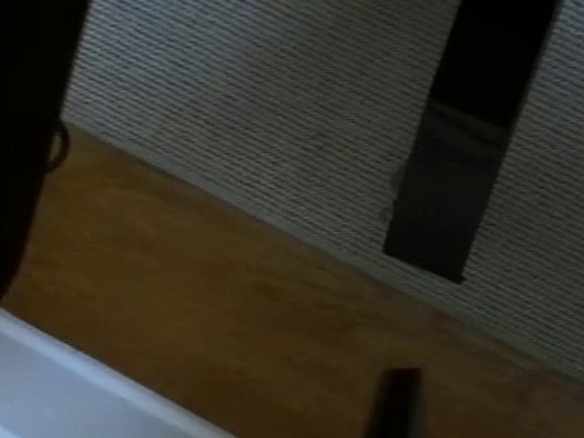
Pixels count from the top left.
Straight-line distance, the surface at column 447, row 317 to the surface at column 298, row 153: twenty-one centimetres.
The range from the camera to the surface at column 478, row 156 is seventy-three centimetres.
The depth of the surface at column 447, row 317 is eighty-seven centimetres.
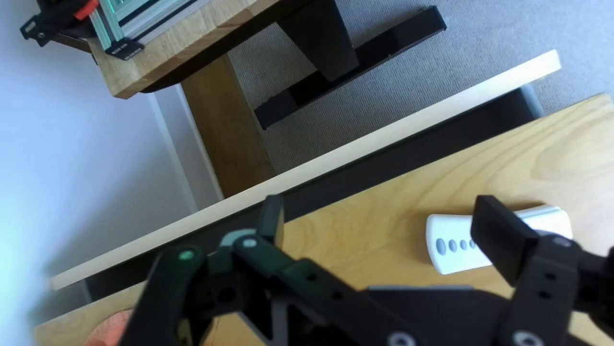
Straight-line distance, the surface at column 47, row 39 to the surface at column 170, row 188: sixty-one centimetres.
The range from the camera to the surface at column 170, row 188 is one hundred five centimetres.
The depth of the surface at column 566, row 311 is eight centimetres.
